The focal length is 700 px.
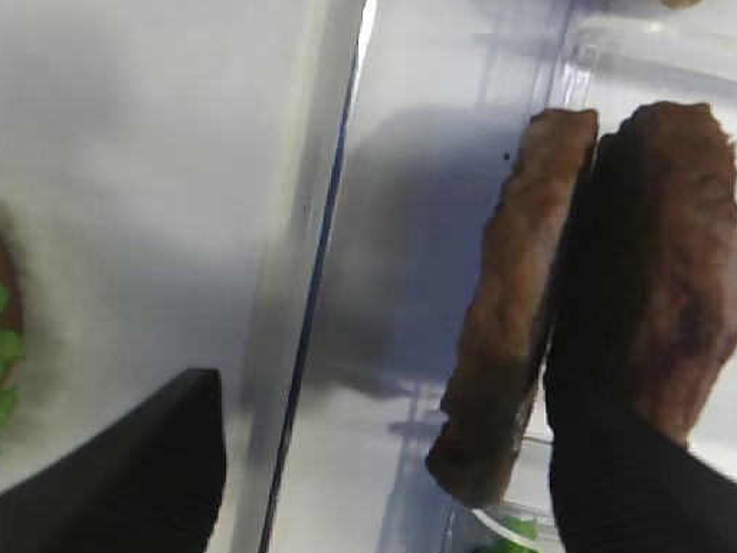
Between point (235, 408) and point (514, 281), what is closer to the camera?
point (514, 281)

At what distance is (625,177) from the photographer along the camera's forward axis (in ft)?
0.470

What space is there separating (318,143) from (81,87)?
2.88 inches

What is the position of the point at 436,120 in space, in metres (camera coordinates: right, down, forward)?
(0.020, -0.047, 0.209)

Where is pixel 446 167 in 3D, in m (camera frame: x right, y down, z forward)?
(0.024, -0.033, 0.211)

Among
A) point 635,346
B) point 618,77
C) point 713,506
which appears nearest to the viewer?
point 713,506

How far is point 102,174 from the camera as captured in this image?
22.1 centimetres

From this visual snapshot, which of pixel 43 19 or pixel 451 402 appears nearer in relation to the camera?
pixel 451 402

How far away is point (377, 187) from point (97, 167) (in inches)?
3.41

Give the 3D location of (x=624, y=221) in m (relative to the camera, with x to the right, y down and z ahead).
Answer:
(0.051, -0.011, 0.140)

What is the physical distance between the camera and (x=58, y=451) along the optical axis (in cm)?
24.3

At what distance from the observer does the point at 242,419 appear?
0.768ft

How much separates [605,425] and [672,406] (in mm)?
32

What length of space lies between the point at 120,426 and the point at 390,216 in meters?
0.132

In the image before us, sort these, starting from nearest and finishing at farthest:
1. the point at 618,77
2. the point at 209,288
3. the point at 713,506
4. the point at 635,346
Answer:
the point at 713,506
the point at 635,346
the point at 618,77
the point at 209,288

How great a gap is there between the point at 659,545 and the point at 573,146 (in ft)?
0.267

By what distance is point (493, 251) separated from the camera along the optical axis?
131mm

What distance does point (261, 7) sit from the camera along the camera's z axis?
0.206 meters

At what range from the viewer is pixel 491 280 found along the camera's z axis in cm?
13.0

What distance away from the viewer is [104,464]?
8.5 centimetres

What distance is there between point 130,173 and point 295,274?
0.059m

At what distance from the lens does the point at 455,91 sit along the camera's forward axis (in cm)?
20.6

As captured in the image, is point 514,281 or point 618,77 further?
point 618,77
